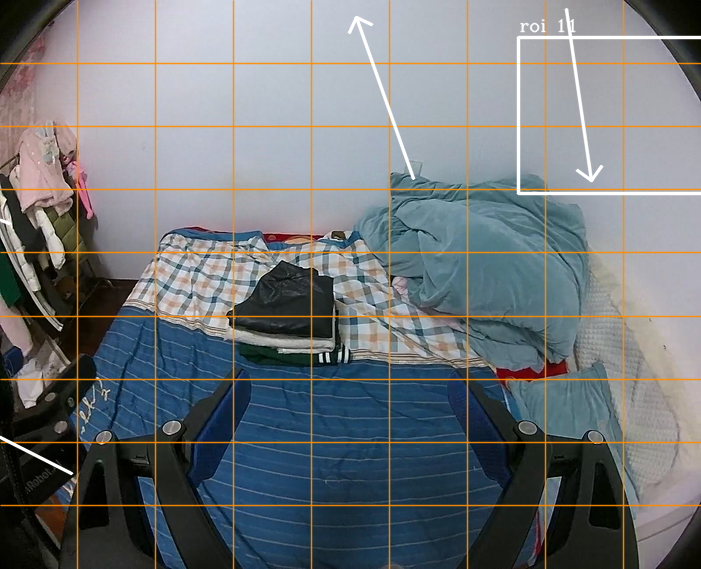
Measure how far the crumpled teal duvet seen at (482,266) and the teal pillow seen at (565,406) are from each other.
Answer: Somewhere around 0.571 m.
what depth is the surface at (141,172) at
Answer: Approximately 1.025 m.
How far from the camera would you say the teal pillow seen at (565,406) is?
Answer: Somewhere near 0.628 m.
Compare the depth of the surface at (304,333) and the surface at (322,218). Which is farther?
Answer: The surface at (322,218) is further away.
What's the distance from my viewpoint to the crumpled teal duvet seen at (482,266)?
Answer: Its depth is about 0.722 m.
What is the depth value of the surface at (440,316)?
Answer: Approximately 0.918 m.
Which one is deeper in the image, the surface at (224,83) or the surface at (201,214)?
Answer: The surface at (201,214) is further.
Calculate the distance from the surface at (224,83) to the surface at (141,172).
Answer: approx 0.674 m
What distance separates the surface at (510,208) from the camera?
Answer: It's roughly 0.860 m from the lens.
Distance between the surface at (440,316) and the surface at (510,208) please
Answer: It's about 0.506 m.
